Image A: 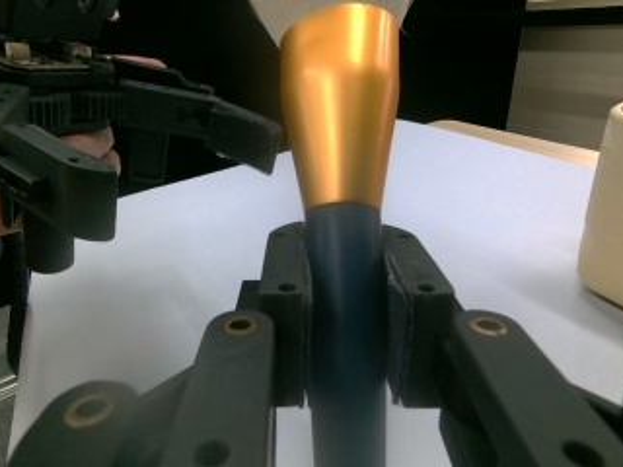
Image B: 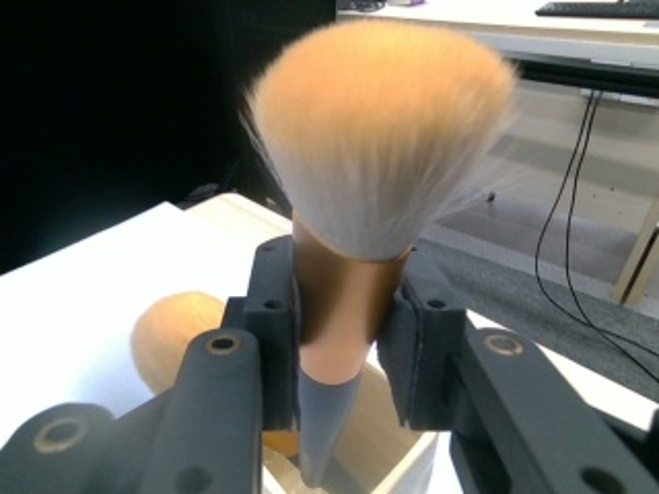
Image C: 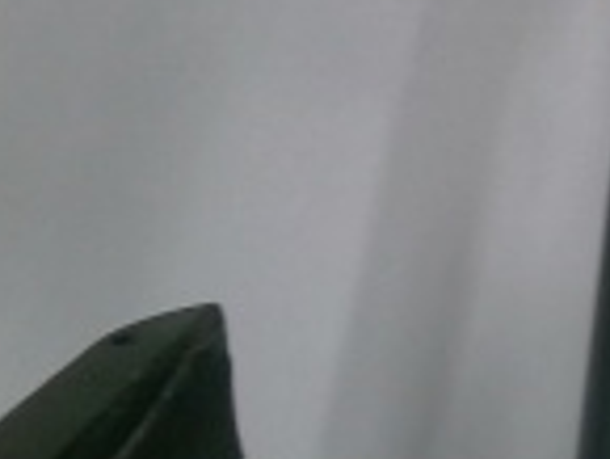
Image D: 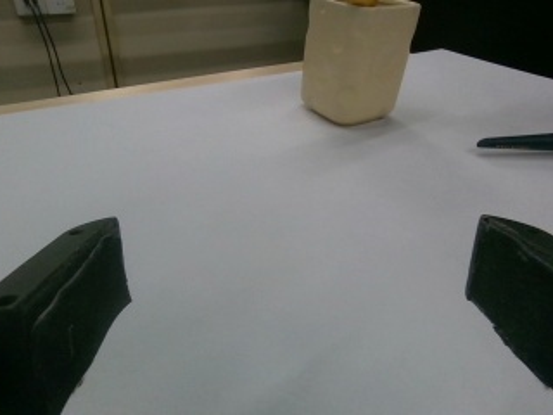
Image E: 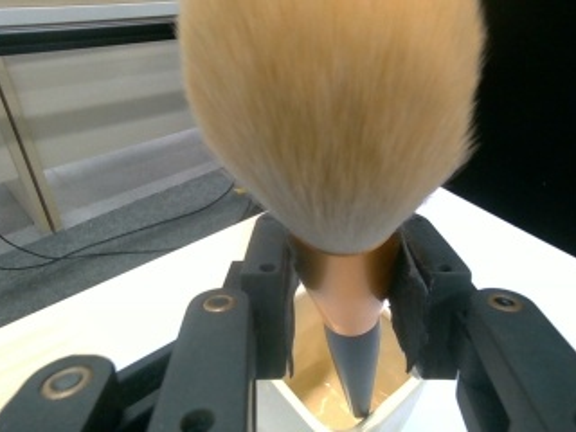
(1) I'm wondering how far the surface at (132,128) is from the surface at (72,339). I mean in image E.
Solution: Around 119.1 cm, point to point.
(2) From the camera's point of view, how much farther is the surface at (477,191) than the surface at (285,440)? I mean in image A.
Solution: The surface at (477,191) is farther by 19.9 cm.
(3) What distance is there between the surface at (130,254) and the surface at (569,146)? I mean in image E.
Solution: About 128.1 cm apart.
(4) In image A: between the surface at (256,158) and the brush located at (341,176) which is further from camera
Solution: My answer is the surface at (256,158).
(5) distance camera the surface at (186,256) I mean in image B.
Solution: The depth is 48.6 cm.
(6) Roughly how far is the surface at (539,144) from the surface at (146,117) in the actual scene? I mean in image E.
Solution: Approximately 121.4 cm.
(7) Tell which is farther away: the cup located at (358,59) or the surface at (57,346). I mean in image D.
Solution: The farther one is the cup located at (358,59).
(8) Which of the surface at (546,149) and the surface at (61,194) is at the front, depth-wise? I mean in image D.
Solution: Should be the surface at (61,194).
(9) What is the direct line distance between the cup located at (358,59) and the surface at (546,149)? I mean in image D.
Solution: About 18.9 cm apart.
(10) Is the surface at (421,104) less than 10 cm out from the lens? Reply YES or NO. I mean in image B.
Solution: YES
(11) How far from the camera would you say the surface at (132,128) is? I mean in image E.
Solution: Looks like 139.0 cm.
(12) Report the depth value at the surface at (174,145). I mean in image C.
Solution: Maybe 18.7 cm.
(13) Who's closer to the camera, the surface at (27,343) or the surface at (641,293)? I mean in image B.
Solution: The surface at (27,343).
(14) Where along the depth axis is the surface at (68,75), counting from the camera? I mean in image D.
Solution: Around 127.8 cm.
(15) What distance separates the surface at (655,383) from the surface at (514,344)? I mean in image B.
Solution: Just about 138.8 cm.
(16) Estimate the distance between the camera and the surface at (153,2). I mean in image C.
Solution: 20.0 cm or so.
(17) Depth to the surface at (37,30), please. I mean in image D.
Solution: Roughly 115.4 cm.
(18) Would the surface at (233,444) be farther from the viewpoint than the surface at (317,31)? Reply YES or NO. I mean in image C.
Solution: NO
